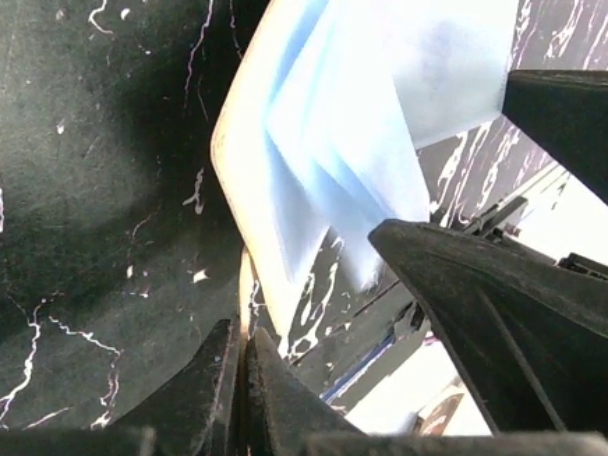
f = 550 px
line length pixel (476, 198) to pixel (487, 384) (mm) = 290
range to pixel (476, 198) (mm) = 441
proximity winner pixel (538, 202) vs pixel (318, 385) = pixel (318, 385)
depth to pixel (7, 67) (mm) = 104
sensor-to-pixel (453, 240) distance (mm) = 159
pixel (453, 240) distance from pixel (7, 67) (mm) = 119
